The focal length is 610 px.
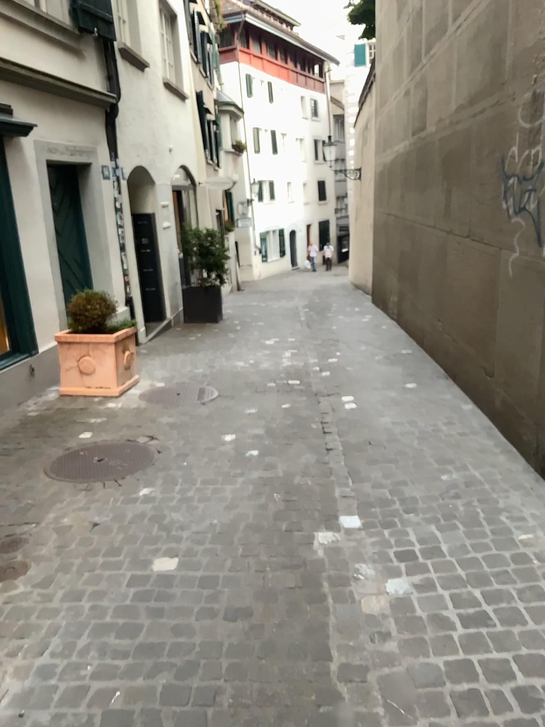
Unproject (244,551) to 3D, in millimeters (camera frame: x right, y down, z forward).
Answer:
(-134, 860, 2771)

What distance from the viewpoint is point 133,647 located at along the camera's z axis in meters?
2.16

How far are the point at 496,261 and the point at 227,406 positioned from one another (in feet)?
7.59

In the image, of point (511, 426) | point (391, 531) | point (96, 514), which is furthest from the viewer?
point (511, 426)

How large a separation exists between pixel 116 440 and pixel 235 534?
168cm

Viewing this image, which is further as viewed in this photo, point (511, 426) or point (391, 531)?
point (511, 426)

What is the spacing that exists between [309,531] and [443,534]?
62cm

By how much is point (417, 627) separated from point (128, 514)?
1599 millimetres

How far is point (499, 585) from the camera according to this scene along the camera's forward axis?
2422 mm

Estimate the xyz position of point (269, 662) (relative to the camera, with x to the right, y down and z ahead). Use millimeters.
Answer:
(-13, 1021, 2076)

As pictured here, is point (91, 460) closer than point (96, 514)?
No

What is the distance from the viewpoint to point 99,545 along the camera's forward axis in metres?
2.86

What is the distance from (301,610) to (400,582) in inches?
17.4

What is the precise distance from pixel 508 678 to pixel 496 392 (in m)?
2.27

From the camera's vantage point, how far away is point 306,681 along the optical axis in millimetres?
1987

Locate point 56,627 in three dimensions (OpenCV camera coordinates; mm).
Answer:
(-812, 996, 2285)

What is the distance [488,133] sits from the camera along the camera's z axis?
4.22m

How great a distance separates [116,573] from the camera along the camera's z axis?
103 inches

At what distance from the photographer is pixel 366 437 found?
4.15 meters

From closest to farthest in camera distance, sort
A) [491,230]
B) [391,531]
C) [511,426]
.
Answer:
1. [391,531]
2. [511,426]
3. [491,230]

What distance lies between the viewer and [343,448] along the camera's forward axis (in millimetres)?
3969

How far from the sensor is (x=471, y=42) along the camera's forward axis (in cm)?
455
